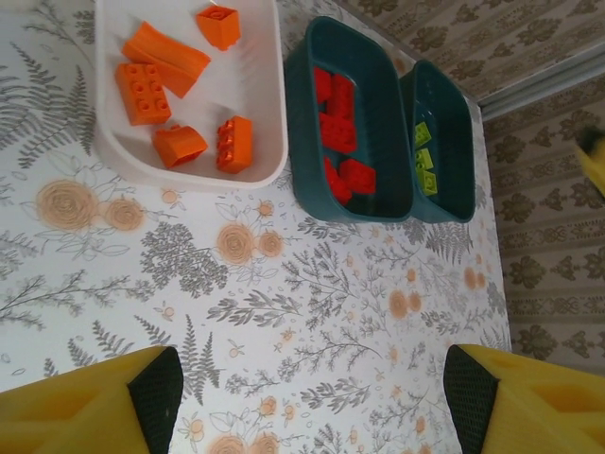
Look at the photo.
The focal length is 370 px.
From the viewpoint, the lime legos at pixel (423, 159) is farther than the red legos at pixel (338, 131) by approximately 9.9 centimetres.
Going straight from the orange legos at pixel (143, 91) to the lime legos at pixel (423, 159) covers 40.8 centimetres.
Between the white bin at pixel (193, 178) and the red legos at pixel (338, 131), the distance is 24.0 centimetres.
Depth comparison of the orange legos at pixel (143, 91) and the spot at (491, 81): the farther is the spot at (491, 81).
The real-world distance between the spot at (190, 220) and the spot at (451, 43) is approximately 62.8 centimetres.
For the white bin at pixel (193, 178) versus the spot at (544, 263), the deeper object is the spot at (544, 263).
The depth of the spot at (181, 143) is 31.8 centimetres.
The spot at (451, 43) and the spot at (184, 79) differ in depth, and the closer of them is the spot at (184, 79).
